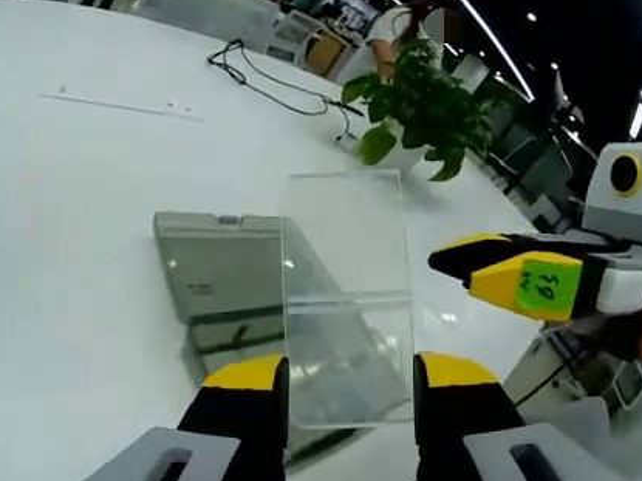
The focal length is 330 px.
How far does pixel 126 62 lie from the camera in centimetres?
48.4

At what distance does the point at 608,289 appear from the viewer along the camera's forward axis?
3.59 inches

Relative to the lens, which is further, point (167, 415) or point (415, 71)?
point (415, 71)

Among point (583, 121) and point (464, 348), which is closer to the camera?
point (464, 348)

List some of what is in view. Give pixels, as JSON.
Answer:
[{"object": "divider", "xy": [344, 293]}]

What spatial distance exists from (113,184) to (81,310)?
0.511ft

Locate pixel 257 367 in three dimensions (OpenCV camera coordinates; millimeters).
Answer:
(-21, 41, 99)

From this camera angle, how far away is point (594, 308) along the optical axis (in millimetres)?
95

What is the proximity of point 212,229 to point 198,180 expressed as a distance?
0.11 metres

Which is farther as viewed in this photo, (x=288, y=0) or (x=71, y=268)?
(x=288, y=0)

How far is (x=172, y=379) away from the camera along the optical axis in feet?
0.69

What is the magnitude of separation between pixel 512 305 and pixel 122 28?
95.3 centimetres

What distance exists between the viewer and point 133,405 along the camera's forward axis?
7.04 inches

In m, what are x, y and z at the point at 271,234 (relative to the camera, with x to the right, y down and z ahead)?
(-0.054, -0.006, 0.355)

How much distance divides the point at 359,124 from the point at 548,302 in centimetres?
91.6

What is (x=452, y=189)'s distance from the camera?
100.7cm

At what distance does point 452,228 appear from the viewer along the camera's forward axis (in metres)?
0.74

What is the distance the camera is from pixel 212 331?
0.23m
